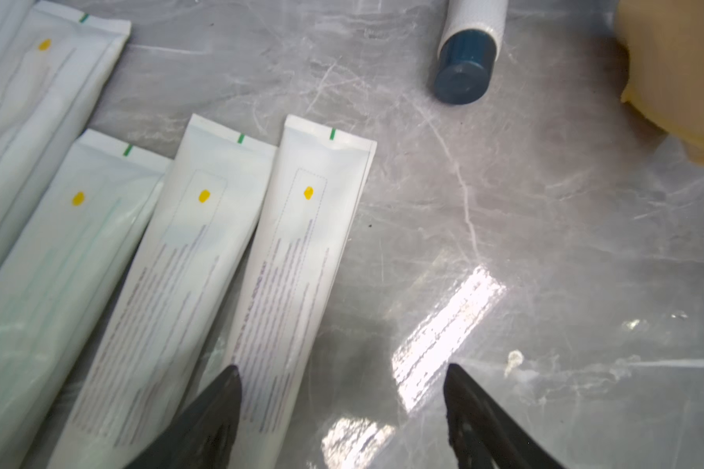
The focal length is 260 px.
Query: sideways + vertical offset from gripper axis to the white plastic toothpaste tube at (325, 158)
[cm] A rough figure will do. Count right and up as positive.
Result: (-1, 6)
